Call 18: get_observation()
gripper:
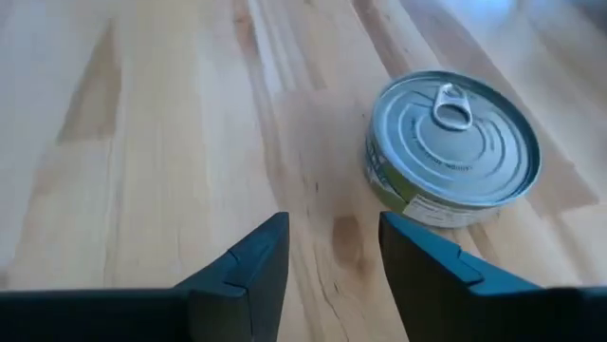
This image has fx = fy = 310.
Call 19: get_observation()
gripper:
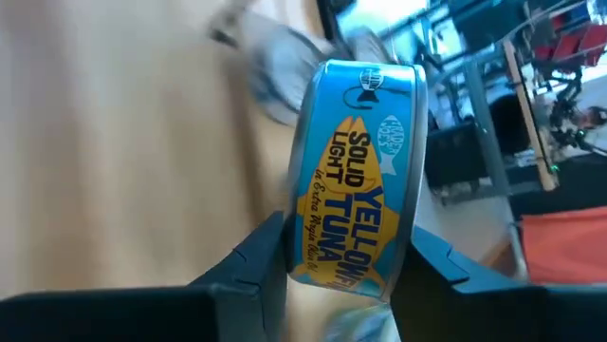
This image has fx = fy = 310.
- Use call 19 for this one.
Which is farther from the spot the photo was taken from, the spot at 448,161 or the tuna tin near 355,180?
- the spot at 448,161
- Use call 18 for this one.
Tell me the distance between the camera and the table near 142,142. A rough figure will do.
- 18cm
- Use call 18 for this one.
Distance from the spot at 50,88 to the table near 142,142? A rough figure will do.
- 8cm
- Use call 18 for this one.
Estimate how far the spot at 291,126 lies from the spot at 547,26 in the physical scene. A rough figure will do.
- 25cm
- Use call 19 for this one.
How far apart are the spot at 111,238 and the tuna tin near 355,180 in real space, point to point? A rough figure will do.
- 21cm
